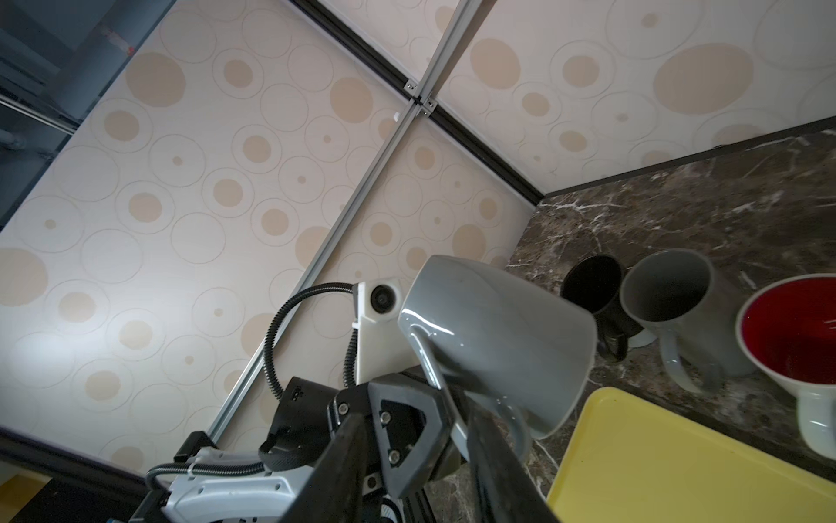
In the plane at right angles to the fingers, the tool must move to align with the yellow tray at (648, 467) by 0.253 m to the right and 0.243 m down.
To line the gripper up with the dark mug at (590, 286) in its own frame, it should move 0.255 m to the right and 0.136 m down.
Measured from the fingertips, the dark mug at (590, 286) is 0.413 m away.
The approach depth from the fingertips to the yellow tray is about 0.122 m.
